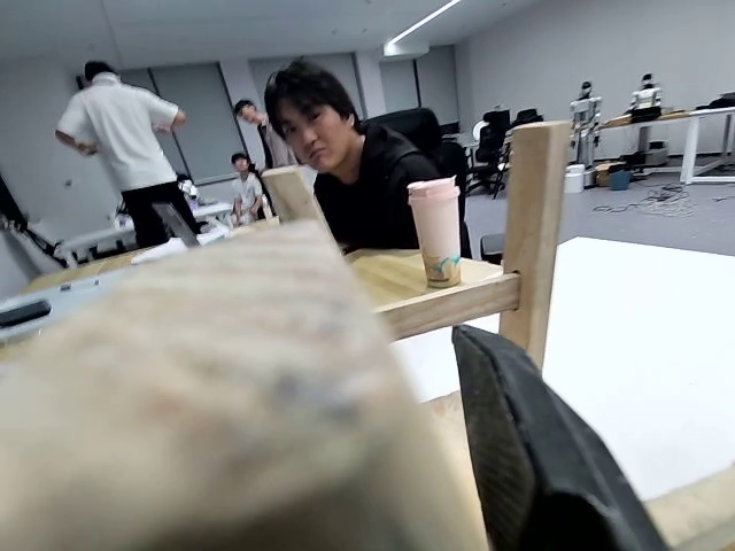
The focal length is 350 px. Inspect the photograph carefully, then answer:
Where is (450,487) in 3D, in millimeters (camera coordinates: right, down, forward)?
(16, 40, 75)

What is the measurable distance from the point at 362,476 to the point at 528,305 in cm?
18.3

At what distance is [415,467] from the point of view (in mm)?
71

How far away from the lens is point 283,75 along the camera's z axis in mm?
757

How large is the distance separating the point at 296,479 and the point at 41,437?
42 millimetres

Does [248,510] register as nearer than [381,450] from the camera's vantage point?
Yes

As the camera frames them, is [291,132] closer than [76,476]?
No

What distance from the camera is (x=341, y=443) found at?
6.4cm

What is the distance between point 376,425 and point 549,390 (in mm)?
34

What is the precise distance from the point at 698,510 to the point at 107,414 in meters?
0.270

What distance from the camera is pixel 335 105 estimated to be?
78.1 cm

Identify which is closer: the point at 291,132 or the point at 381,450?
the point at 381,450

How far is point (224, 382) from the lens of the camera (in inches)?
2.72

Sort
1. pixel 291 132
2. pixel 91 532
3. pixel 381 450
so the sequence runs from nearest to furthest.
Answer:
pixel 91 532, pixel 381 450, pixel 291 132

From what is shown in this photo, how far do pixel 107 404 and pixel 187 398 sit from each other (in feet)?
0.050

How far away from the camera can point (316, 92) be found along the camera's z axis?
0.761 meters

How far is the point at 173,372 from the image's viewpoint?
73 mm

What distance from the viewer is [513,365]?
0.214ft

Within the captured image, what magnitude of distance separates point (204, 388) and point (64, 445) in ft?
0.070

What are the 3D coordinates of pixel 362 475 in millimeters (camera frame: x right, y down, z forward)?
(-3, 31, 62)

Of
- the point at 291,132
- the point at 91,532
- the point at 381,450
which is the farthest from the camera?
the point at 291,132

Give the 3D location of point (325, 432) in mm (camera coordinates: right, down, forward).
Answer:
(-9, 24, 64)

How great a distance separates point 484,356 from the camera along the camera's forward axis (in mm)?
68
